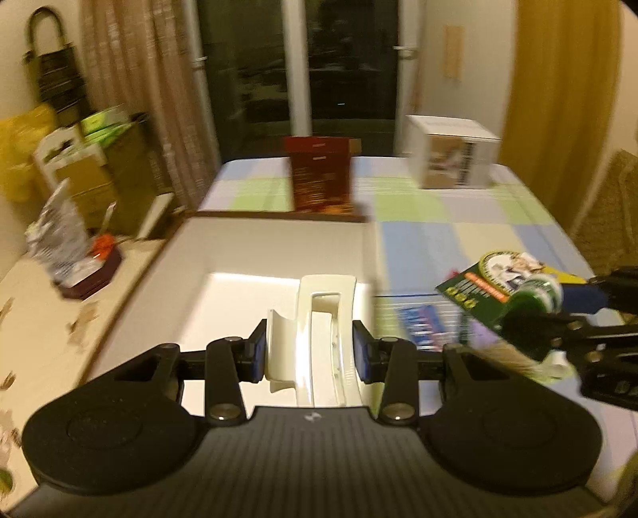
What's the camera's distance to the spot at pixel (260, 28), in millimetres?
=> 1332 millimetres
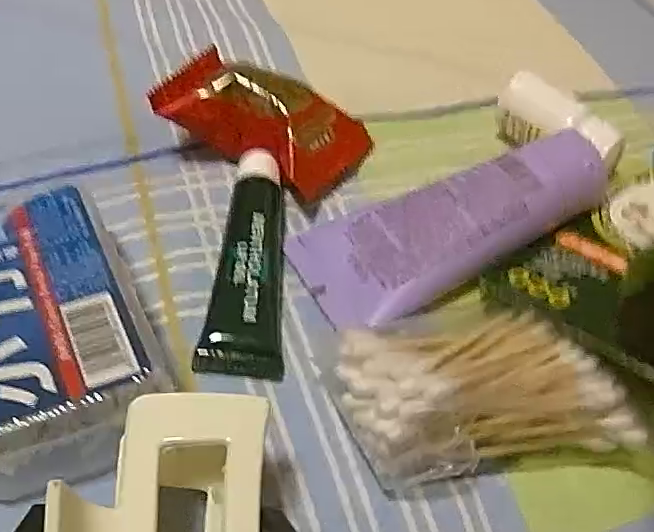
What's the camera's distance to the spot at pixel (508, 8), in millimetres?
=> 358 millimetres
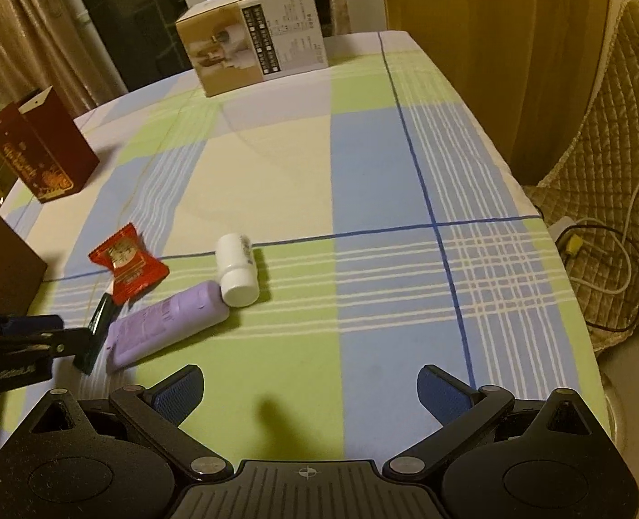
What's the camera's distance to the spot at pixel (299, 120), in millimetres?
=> 351 millimetres
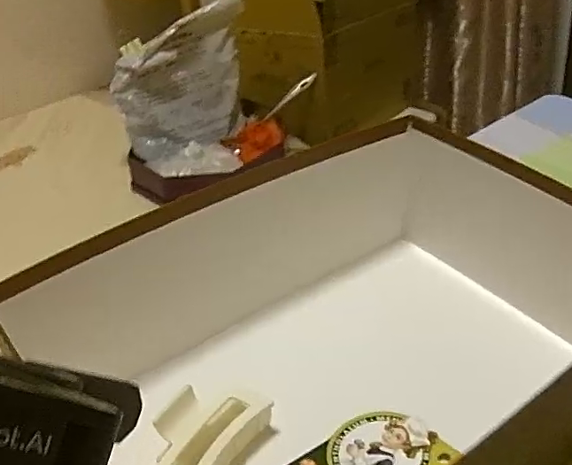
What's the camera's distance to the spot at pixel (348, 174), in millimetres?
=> 488 millimetres
